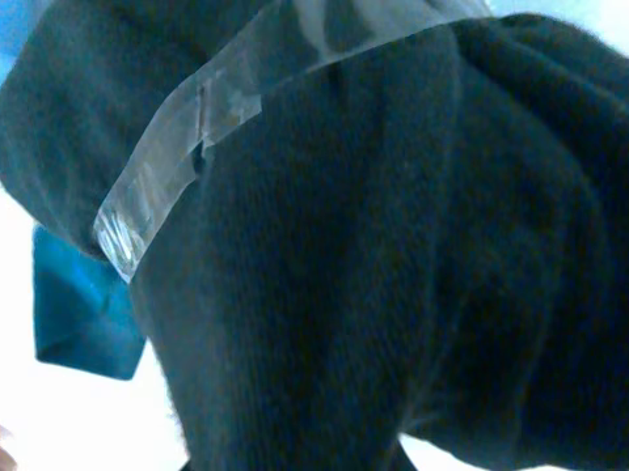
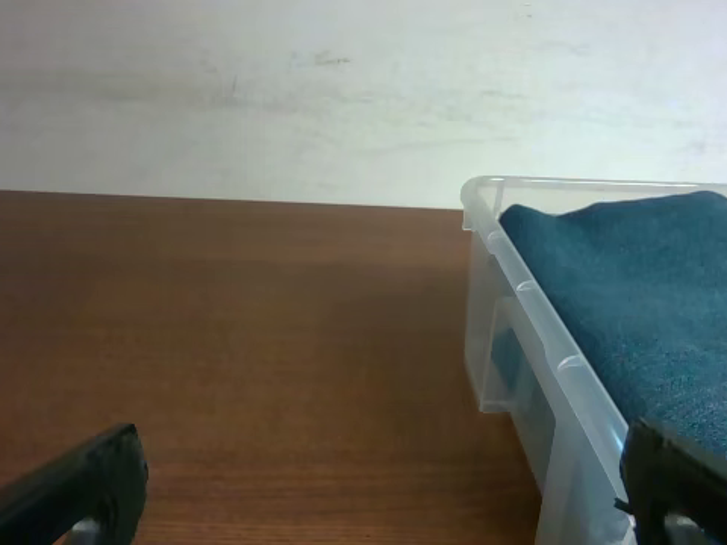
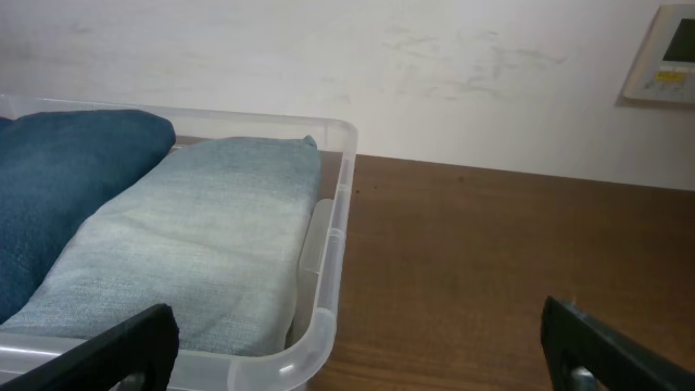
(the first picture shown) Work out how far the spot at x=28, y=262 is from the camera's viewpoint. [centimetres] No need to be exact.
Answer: Approximately 36 cm.
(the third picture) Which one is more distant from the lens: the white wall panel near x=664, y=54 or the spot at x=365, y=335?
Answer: The white wall panel near x=664, y=54.
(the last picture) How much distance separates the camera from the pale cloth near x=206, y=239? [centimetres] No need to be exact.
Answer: Approximately 23 cm.
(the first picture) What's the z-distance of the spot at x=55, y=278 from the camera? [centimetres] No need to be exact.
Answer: Approximately 28 cm.
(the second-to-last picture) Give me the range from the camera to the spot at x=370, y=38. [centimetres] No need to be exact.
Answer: Approximately 54 cm.
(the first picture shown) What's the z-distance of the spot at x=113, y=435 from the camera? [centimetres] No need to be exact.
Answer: Approximately 35 cm.
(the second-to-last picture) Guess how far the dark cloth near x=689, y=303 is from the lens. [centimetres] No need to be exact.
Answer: Approximately 23 cm.
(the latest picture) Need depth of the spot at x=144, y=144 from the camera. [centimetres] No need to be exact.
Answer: Approximately 31 cm.
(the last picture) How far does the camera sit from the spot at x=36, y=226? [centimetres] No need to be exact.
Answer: Approximately 21 cm.
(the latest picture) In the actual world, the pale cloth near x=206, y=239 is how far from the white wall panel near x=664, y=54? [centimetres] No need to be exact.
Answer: Approximately 64 cm.
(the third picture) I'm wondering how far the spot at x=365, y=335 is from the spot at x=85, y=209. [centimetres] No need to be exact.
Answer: Approximately 23 cm.
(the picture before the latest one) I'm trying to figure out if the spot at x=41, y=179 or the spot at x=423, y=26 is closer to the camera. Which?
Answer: The spot at x=423, y=26.
